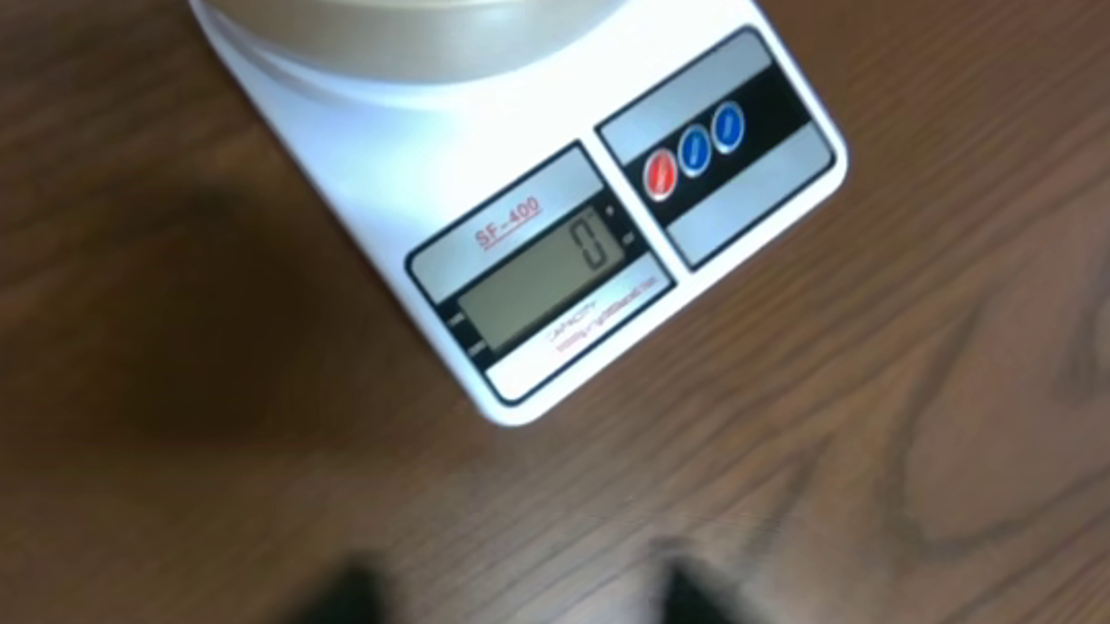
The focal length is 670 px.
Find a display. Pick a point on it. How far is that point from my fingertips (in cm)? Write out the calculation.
Where the fingertips would meet: pixel (515, 593), depth ~ 9.5 cm
Display: pixel (573, 256), depth ~ 20.5 cm
Ahead = object depth - fingertip depth = 20.5 - 9.5 = 11.0 cm
Right of the fingertips ~ 1.7 cm
Down from the fingertips ~ -6.4 cm
Distance = sqrt(ahead**2 + right**2 + down**2) = sqrt(11.0**2 + 1.7**2 + (-6.4)**2) = 12.8 cm
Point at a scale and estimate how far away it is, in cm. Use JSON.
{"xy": [555, 190], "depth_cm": 20.4}
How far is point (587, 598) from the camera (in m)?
0.209
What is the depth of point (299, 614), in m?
0.199
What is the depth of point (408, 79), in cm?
16.5
